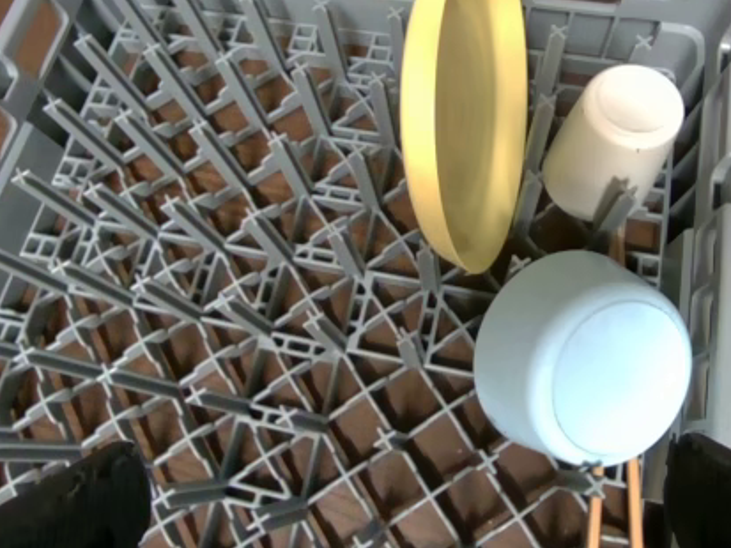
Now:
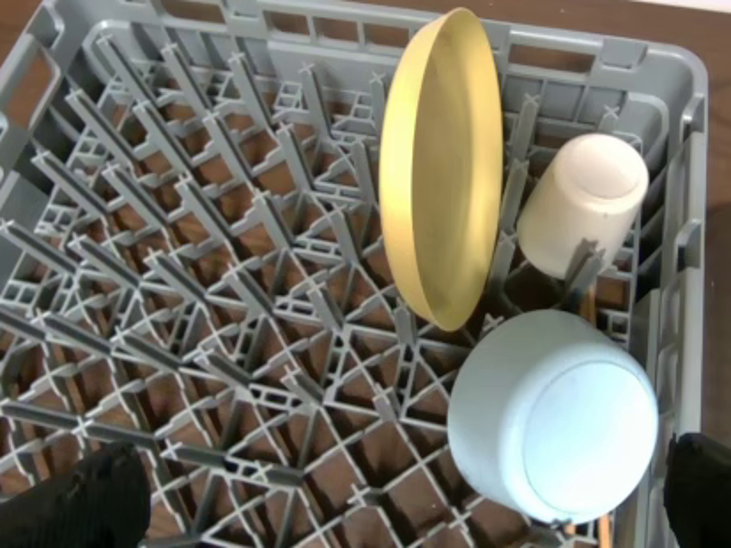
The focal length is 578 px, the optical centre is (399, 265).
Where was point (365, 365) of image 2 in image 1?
[388, 311]
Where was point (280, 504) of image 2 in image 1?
[306, 450]
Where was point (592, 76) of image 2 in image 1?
[622, 6]
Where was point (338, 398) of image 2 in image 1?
[361, 345]
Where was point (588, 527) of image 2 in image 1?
[617, 470]
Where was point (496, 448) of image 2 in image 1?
[524, 390]
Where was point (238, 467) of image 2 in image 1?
[262, 414]
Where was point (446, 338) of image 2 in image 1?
[470, 284]
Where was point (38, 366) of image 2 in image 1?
[62, 318]
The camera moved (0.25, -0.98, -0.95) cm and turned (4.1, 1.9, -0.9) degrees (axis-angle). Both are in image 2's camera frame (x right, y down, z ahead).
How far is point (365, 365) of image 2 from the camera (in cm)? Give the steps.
Same point in image 1: (388, 311)
Lens distortion: small
With the camera's turn undone = (388, 311) rotated by (-4.1, -1.9, 0.9) degrees = (368, 353)
Disparity in y = 353 - 365 = -12 px
Pixels from centre = 353 - 265 = 88 px
Depth = (focal length · move down - pixels from centre · move ahead) / disparity = (578 · (-0.98) - 88 · (-0.95)) / (-12) = (-566.44 - (-83.6)) / (-12) = -482.84 / (-12) = 40.2 cm
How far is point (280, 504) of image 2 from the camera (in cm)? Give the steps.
Same point in image 1: (306, 450)
Lens distortion: small
With the camera's turn undone = (306, 450) rotated by (-4.1, -1.9, 0.9) degrees = (280, 496)
Disparity in y = 496 - 504 = -8 px, too small to triangulate
Depth ≈ 37.5 cm
